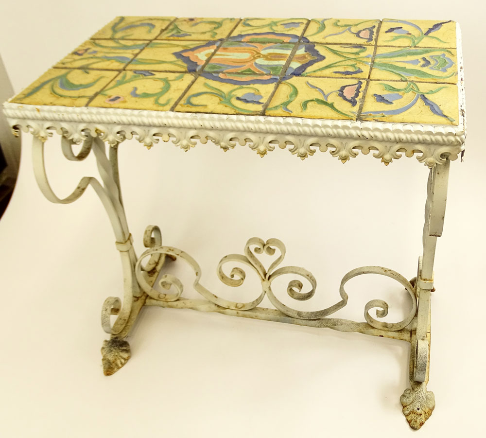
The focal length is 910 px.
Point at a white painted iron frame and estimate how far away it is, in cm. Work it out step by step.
Position in the image: (211, 303)
Edge pixels: (42, 192), (427, 320)
Span in pixels = √((427 - 42)² + (320 - 192)²) = 406 px
True span ≈ 78.5 cm
Depth = focal length · true span / span in pixels = 910 · 78.5 / 406 = 175.9 cm
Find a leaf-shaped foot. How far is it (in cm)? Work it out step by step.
Position in the image: (417, 405)
Edge pixels: (415, 429), (419, 384)
Span in pixels = √((419 - 415)² + (429 - 384)²) = 45 px
True span ≈ 8.2 cm
Depth = focal length · true span / span in pixels = 910 · 8.2 / 45 = 165.8 cm
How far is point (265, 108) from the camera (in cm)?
146.9
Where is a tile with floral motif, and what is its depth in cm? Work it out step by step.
Position in the image: (65, 87)
Edge pixels: (10, 100), (117, 73)
Span in pixels = √((117 - 10)² + (100 - 73)²) = 110 px
True span ≈ 19.2 cm
Depth = focal length · true span / span in pixels = 910 · 19.2 / 110 = 158.8 cm
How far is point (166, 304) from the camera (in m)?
1.869
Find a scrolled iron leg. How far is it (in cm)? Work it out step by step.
Position in the image: (423, 289)
Edge pixels: (413, 428), (439, 165)
Span in pixels = √((439 - 413)² + (428 - 165)²) = 264 px
True span ≈ 47.6 cm
Depth = focal length · true span / span in pixels = 910 · 47.6 / 264 = 164.1 cm
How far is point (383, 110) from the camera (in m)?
1.441
